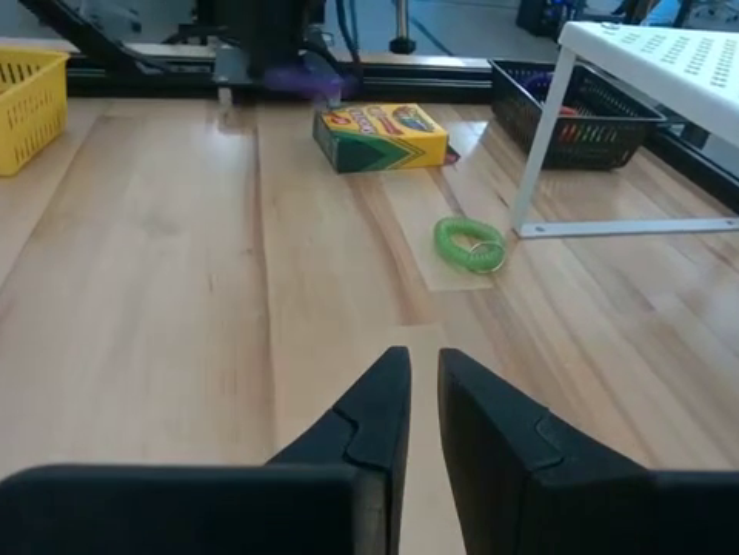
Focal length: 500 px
* **depth margin the point at 391,321 over the point at 111,412:** 5.8 centimetres.
* **depth of the point at 3,178:** 35.3 centimetres.
* **estimated depth of the point at 51,235:** 30.7 centimetres.
* **the point at 203,191 compared to the point at 73,304, nearer:** The point at 73,304.
* **lens-to-point at 539,36 distance:** 390.4 centimetres.
* **the point at 3,178 → the point at 111,412 length:** 23.6 centimetres.
